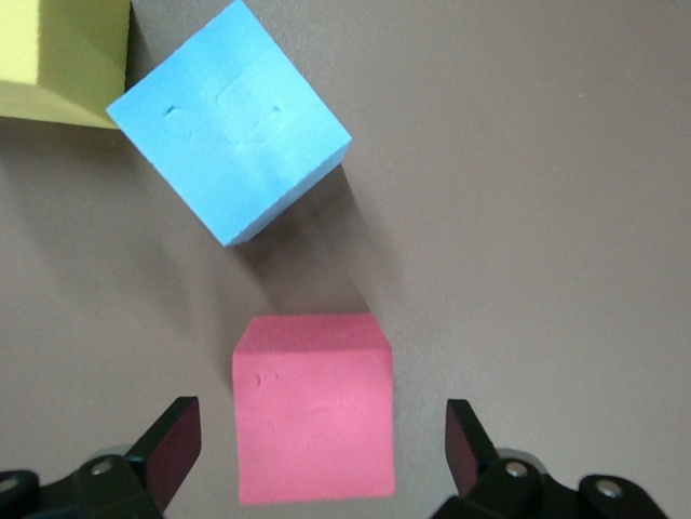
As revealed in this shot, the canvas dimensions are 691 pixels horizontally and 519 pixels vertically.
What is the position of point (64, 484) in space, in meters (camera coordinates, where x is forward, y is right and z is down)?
(0.104, -0.072, 0.055)

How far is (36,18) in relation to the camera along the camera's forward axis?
134mm

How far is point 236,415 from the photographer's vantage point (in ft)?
0.505

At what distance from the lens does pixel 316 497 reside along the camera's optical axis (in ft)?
0.523

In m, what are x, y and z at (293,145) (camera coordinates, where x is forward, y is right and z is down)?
(0.146, -0.020, -0.041)

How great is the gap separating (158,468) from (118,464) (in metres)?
0.015

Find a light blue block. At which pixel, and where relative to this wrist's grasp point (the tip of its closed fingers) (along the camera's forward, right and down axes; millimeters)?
[229,119], offset (-21, -31, -112)

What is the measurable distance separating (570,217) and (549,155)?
35 mm

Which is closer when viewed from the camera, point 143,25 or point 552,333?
point 143,25

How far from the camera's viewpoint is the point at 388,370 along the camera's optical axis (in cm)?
15.8

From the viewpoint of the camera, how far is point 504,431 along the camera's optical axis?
0.744 ft

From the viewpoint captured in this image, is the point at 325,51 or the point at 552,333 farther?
the point at 552,333

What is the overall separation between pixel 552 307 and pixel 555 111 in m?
0.102

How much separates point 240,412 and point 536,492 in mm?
101

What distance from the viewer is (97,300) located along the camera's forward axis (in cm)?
20.2

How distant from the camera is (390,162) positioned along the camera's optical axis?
208 mm

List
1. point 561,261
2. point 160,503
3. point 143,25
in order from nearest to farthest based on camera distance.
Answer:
1. point 160,503
2. point 143,25
3. point 561,261

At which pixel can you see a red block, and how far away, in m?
(313, 410), 0.156 m

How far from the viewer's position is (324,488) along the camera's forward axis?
0.522ft
